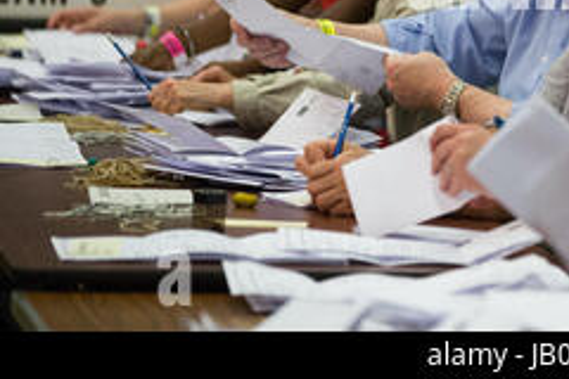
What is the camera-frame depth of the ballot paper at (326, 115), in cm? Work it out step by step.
Edge pixels: (259, 144), (367, 131)
Actual span parallel to the image plane: about 21.5 cm
Span in the image = sqrt((367 - 259)^2 + (144 - 131)^2) = 109 px
Focal length: about 3150 px
Depth = focal length * actual span / span in the image = 3150 * 21.5 / 109 = 621.3 cm
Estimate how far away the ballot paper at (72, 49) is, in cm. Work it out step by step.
Edge pixels: (26, 45), (134, 45)
Actual span parallel to the image plane: about 26.9 cm
Span in the image = 134 - 26 = 108 px
Depth = focal length * actual span / span in the image = 3150 * 26.9 / 108 = 784.6 cm
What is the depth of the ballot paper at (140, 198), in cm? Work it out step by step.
Edge pixels: (88, 197), (194, 199)
Actual span parallel to the image plane: about 17.6 cm
Span in the image = sqrt((194 - 88)^2 + (199 - 197)^2) = 106 px
Depth = focal length * actual span / span in the image = 3150 * 17.6 / 106 = 523.0 cm
